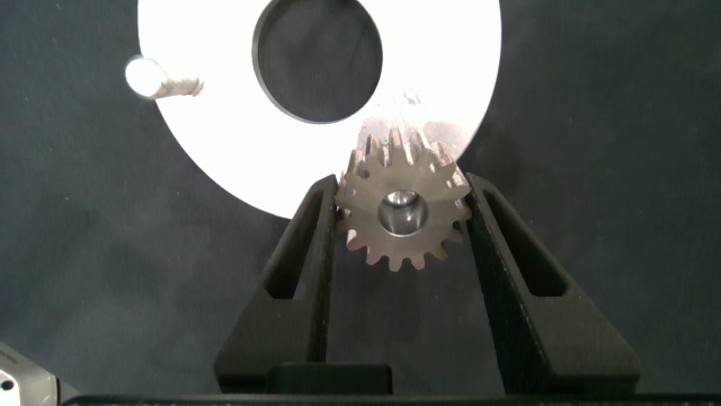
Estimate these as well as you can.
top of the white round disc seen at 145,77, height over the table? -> roughly 0.036 metres
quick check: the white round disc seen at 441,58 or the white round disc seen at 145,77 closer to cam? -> the white round disc seen at 145,77
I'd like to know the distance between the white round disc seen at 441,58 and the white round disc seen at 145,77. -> roughly 0.103 metres
